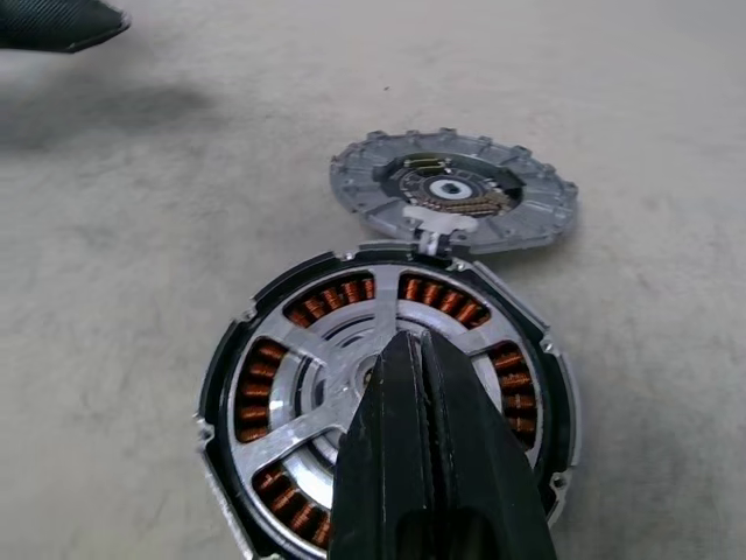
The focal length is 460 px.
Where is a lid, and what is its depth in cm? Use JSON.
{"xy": [519, 204], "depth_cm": 14.4}
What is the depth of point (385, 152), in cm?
15.9
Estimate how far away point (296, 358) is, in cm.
10.6
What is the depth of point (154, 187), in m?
0.16
